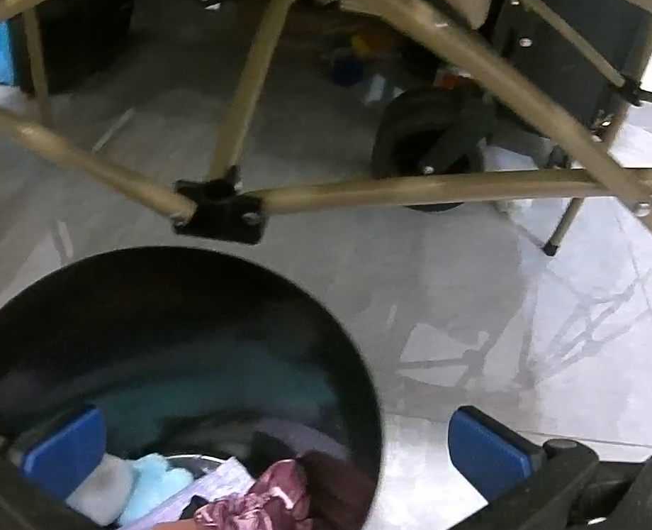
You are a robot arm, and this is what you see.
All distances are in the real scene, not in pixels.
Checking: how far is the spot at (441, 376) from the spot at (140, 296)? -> 399 millimeters
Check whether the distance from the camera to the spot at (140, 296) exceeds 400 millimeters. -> no
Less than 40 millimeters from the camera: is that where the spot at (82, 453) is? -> no
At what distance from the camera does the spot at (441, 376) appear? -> 604 millimeters
